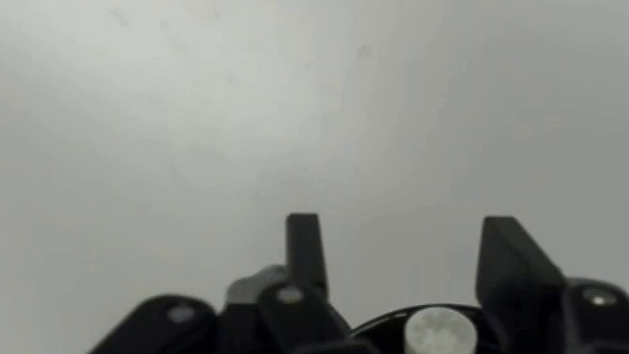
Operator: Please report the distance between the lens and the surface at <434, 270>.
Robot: ~303mm
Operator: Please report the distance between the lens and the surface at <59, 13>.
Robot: ~314mm
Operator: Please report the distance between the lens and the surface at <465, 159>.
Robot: ~314mm
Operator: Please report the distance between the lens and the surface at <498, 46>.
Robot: ~326mm
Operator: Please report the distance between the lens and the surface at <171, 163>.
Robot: ~304mm
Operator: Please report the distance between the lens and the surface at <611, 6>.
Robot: ~335mm
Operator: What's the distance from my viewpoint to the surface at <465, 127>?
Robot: ~317mm
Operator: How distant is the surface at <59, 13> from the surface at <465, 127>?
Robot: ~186mm
